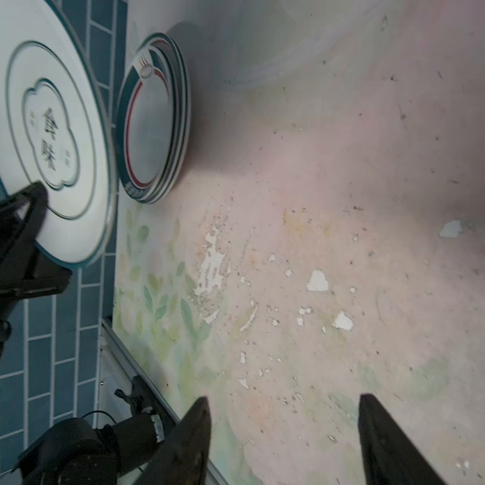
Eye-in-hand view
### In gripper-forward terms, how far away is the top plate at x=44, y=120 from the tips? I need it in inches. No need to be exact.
6 inches.

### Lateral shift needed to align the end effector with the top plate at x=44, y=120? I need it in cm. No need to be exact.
18 centimeters to the left.

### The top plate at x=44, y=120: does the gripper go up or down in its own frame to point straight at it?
Up.

